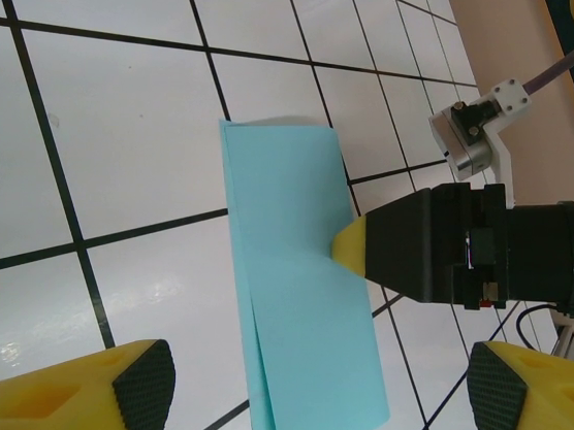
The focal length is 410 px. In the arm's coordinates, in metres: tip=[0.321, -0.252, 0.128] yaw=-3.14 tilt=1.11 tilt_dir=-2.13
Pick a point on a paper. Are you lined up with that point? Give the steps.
Paper: at (313, 365)
Going straight down, the gripper lands at: (113, 368)
Error right in the picture: about 0.118 m
Error up in the picture: about 0.005 m
Picture right, in the arm's axes = (cos(yaw), sin(yaw)) = (cos(-3.14), sin(-3.14)) = (-1.000, -0.002)
Picture up, in the arm's axes = (-sin(yaw), cos(yaw)) = (0.002, -1.000)
Move = error right * picture right + error up * picture up = 0.118 * (-1.000, -0.002) + 0.005 * (0.002, -1.000) = (-0.118, -0.005) m
Target = tip + move = (0.321, -0.252) + (-0.118, -0.005) = (0.203, -0.257) m
Distance to move = sqrt((-0.118)^2 + (-0.005)^2) = 0.118 m
Lined up (within 0.02 m)? 0.118 >= 0.02, so no
